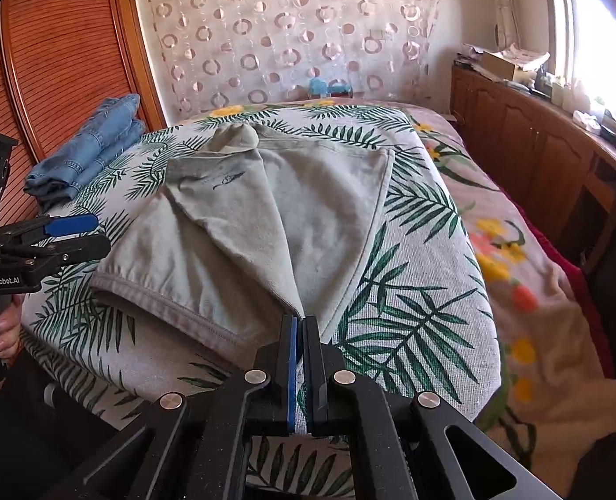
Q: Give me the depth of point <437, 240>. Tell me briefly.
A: Looking through the camera, point <437, 240> is about 19.2 centimetres away.
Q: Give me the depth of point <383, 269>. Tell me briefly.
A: Looking through the camera, point <383, 269> is about 17.7 centimetres away.
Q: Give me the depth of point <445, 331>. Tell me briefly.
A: Looking through the camera, point <445, 331> is about 14.0 centimetres away.
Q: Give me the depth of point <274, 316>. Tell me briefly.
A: Looking through the camera, point <274, 316> is about 14.6 centimetres away.
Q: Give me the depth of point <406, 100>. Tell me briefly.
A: Looking through the camera, point <406, 100> is about 190.7 centimetres away.
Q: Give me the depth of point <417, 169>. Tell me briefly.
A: Looking through the camera, point <417, 169> is about 26.6 centimetres away.
